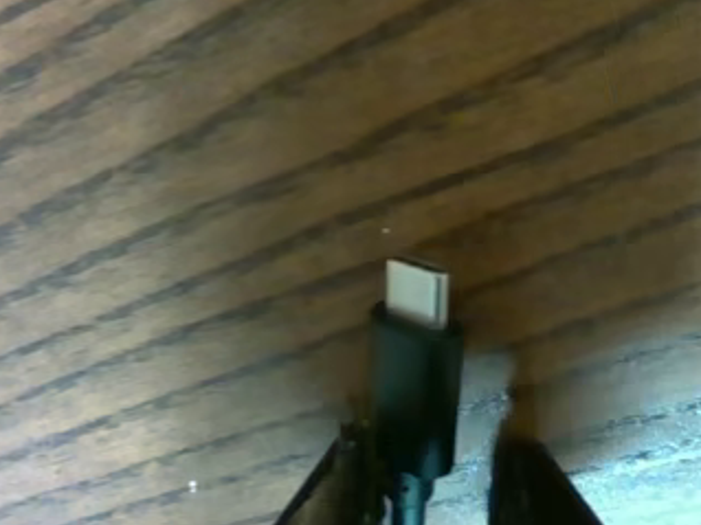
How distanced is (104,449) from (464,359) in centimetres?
5.6

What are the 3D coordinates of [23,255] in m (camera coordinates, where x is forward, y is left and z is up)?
(0.102, 0.043, 0.001)

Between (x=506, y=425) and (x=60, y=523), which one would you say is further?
(x=60, y=523)

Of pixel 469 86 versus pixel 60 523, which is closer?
pixel 469 86

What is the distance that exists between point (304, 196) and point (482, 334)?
0.094ft

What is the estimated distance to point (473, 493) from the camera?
10.1 centimetres

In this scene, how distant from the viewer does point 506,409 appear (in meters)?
0.095

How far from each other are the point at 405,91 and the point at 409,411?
0.132 ft

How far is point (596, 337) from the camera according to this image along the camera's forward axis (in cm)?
8.8

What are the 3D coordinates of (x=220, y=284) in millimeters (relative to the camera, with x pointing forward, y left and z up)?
(97, 16, -3)

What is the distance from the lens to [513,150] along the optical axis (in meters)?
0.081

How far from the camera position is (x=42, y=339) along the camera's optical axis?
10.7cm

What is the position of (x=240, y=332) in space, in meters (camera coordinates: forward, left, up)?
(0.099, 0.014, -0.009)

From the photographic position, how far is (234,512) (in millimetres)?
112

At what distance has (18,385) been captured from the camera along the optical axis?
0.364 ft

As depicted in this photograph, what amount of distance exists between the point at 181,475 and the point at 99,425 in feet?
0.045

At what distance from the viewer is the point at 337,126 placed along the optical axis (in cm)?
8.5

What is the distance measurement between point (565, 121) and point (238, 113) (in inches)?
1.53

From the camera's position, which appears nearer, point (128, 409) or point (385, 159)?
point (385, 159)

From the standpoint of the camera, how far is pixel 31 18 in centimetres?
8.9

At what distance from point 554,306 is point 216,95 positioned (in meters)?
0.049
